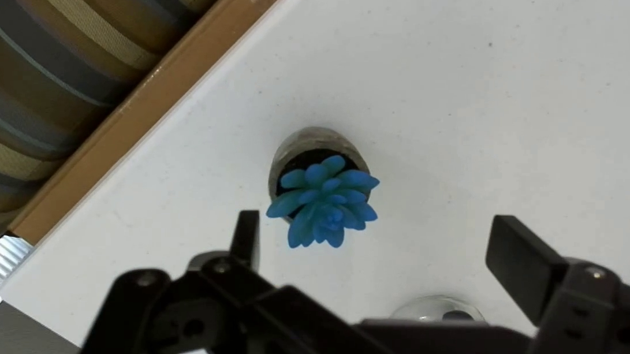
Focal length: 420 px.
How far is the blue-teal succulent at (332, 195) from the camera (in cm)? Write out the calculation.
Physical span ≈ 5.1 cm
Edge pixels: (289, 226), (365, 172)
Span in pixels = √((365 - 289)² + (226 - 172)²) = 93 px
Distance from the camera = focal length × physical span / span in pixels = 420 × 5.1 / 93 = 23.0 cm
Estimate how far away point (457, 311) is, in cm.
34.9
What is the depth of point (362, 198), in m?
0.231
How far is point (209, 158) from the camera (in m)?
0.298
